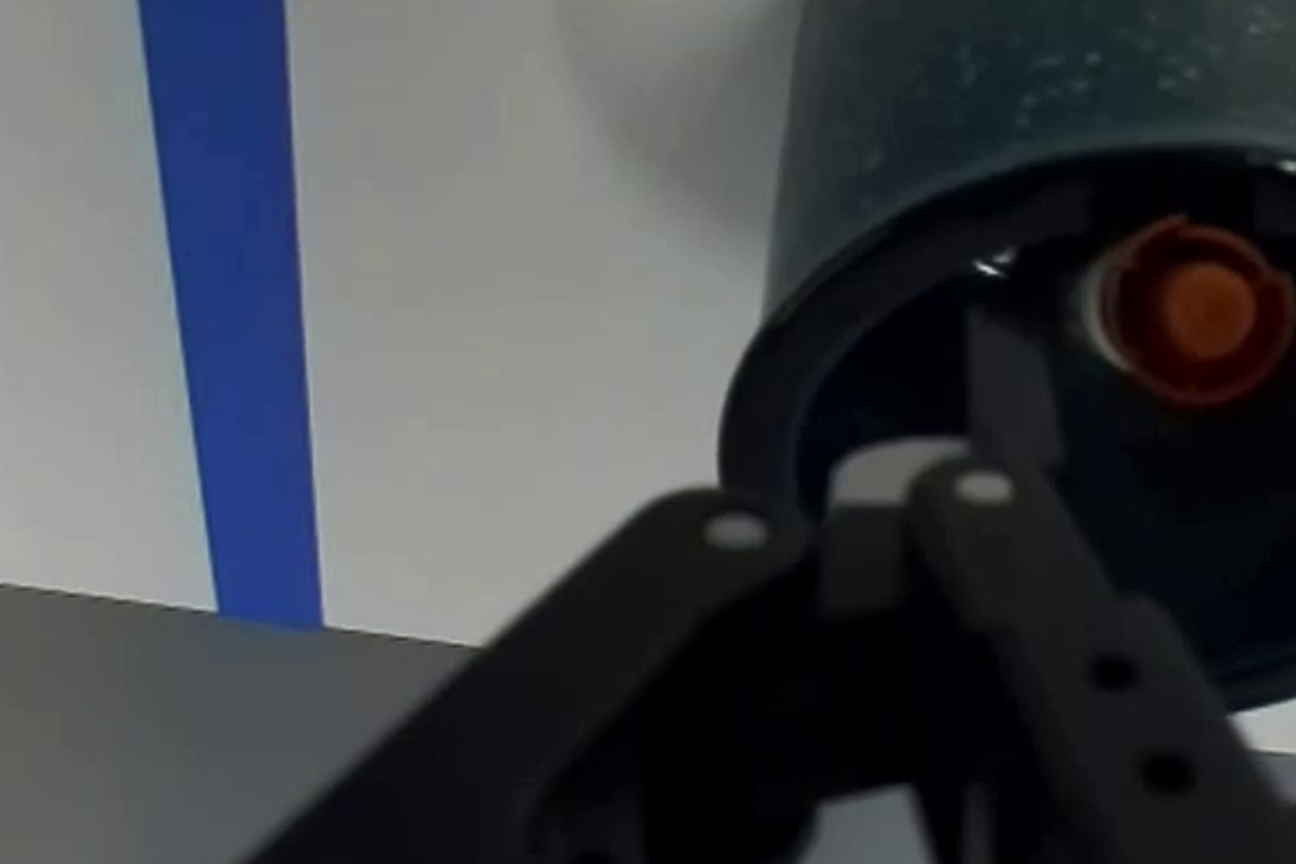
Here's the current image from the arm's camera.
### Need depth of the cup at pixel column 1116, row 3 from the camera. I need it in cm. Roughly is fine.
19 centimetres

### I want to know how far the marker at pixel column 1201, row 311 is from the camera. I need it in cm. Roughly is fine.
16 centimetres

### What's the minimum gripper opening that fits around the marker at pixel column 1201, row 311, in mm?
20 millimetres

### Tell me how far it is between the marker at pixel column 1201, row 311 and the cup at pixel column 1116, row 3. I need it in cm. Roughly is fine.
5 centimetres

